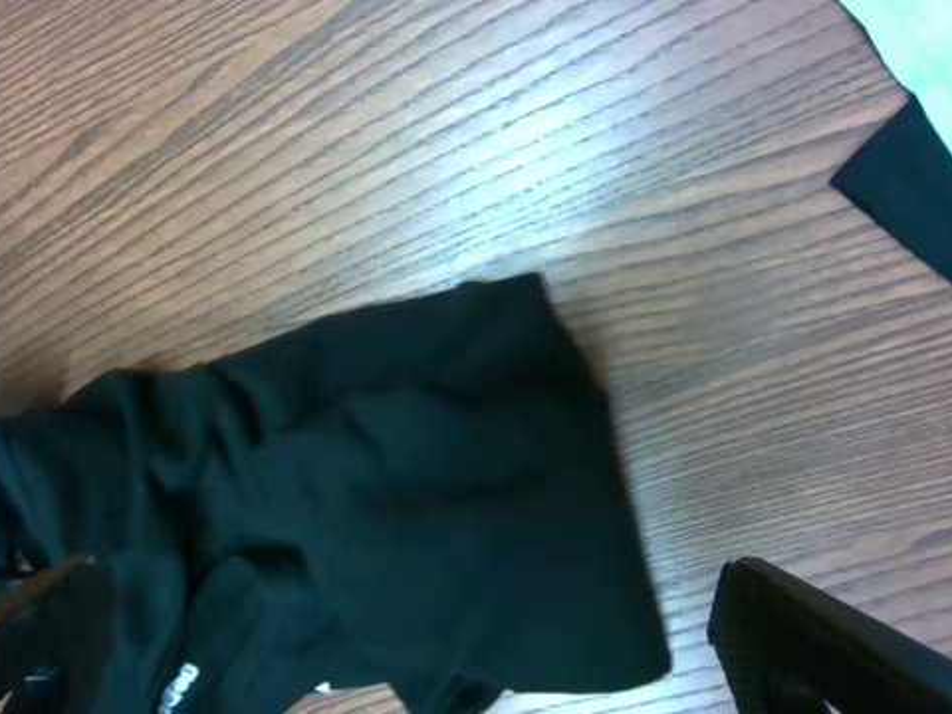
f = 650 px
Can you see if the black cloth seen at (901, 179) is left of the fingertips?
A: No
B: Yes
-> A
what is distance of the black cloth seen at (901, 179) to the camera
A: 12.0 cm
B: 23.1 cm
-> B
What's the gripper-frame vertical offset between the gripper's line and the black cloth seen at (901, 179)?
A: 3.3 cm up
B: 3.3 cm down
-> A
